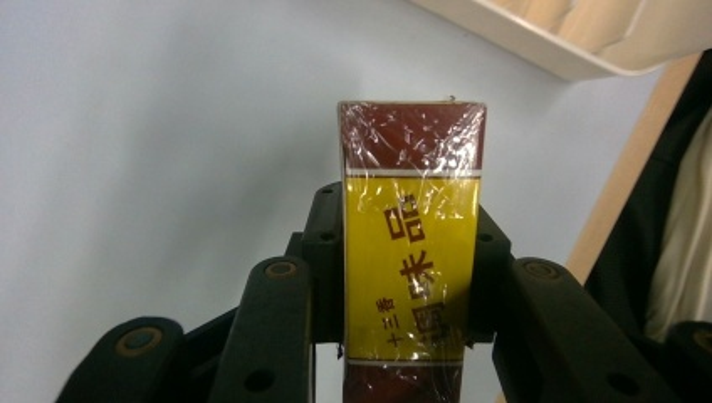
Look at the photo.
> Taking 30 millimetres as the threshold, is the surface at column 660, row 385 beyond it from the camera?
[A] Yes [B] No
[A]
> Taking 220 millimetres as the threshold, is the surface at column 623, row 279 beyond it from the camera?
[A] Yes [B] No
[A]
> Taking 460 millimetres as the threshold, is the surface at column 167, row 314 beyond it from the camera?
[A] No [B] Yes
[A]
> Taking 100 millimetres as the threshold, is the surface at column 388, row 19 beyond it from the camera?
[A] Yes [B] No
[A]
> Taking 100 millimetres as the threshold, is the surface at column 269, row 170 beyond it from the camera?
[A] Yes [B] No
[A]
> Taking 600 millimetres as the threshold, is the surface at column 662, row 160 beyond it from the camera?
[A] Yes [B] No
[B]
